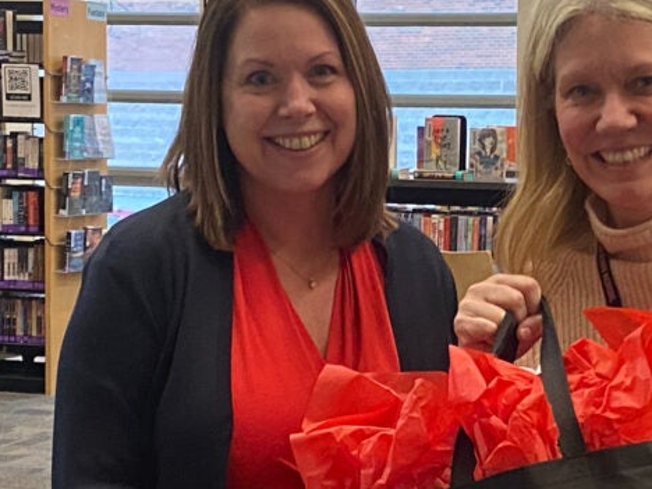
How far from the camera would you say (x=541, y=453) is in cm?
111

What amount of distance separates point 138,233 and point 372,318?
0.26 metres

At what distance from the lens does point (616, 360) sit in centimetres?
116

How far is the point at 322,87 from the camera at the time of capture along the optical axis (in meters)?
1.50

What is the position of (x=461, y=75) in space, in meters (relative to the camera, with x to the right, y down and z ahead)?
(0.97, -1.20, 10.26)

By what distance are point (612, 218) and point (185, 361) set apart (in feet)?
1.45

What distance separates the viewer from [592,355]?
3.91ft

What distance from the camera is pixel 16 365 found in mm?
8898

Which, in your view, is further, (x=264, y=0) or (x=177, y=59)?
(x=177, y=59)

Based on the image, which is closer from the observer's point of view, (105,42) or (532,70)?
(532,70)

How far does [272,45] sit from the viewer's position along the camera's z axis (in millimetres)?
1481

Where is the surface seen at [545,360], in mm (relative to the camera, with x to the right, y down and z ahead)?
(179, 94, 1159)

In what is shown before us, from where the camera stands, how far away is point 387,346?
1509 mm

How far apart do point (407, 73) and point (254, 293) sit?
9.03m

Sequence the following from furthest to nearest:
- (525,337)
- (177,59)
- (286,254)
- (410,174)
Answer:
1. (177,59)
2. (410,174)
3. (286,254)
4. (525,337)

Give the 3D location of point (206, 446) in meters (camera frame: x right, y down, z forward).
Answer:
(-0.12, 0.20, 1.40)

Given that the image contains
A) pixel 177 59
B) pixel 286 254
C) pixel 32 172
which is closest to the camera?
pixel 286 254

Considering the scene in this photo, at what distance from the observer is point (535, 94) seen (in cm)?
140

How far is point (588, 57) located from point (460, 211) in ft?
15.6

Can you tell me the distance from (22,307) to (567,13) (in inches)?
304

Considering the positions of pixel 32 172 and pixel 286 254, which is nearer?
pixel 286 254

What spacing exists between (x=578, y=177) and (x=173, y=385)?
449 millimetres

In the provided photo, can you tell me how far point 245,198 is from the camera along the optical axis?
1.56m
